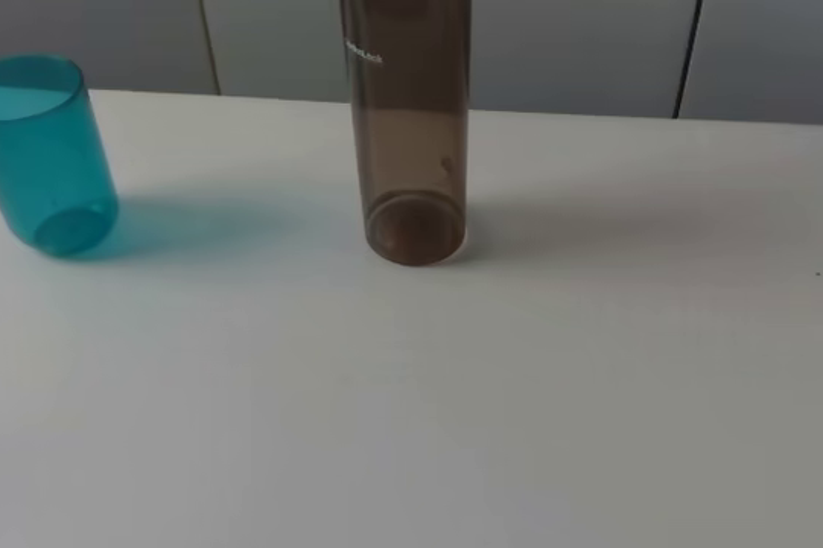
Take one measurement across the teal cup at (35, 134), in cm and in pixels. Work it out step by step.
True size ≈ 11.1 cm
Endpoints: (14, 57), (69, 253)
Apparent size = √((69 − 14)² + (253 − 57)²) = 204 px
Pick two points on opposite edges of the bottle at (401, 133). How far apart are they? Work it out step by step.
True size ≈ 6.0 cm
Endpoints: (355, 133), (466, 133)
Apparent size = 466 − 355 = 111 px
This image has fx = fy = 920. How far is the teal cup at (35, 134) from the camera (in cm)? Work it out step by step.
Distance = focal length × true size ÷ apparent size = 920 × 11.1 ÷ 204 = 50.1 cm
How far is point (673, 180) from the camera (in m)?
0.62
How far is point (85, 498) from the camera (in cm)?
42.8
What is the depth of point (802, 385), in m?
0.50
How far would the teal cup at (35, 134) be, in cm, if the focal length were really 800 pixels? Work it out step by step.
Distance = focal length × true size ÷ apparent size = 800 × 11.1 ÷ 204 = 43.5 cm
